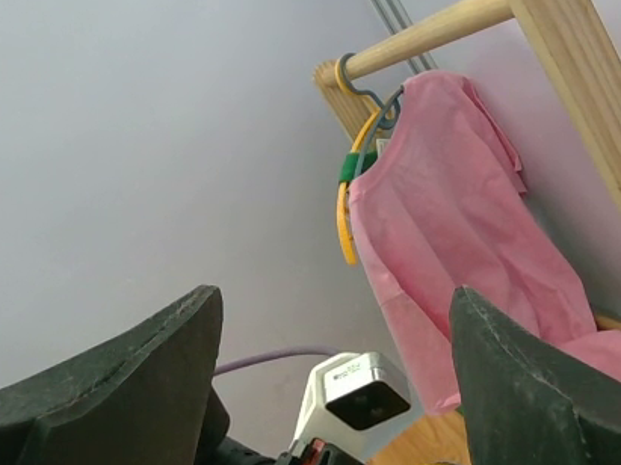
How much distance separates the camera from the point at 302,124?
962 mm

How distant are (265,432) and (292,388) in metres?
0.089

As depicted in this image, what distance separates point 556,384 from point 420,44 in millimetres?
502

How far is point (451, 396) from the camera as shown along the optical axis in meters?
0.753

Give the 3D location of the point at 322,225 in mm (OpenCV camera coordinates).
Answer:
(22, -12, 994)

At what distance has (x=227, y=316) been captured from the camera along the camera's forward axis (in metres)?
0.983

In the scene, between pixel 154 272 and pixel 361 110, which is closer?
pixel 361 110

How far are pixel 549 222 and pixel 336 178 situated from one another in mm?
362

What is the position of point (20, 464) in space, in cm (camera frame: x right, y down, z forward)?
(-3.0, 2.4, 6.4)

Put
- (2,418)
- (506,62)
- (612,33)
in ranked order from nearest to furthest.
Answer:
1. (2,418)
2. (612,33)
3. (506,62)

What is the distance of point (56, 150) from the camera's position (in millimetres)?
886

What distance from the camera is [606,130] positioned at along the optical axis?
1.276 ft

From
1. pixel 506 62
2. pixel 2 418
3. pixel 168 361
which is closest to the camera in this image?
pixel 2 418

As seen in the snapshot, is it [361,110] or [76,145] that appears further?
[76,145]

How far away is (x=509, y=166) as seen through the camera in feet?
2.973

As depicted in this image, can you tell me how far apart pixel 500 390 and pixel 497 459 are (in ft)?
0.043

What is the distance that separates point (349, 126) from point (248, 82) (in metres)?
0.188

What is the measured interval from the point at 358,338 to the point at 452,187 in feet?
1.120

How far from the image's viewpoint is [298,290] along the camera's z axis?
1002mm

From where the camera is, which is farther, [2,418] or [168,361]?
[168,361]

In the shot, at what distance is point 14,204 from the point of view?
88.5 centimetres

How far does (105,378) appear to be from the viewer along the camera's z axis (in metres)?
0.090

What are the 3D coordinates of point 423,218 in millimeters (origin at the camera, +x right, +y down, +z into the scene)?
(154, -19, 787)
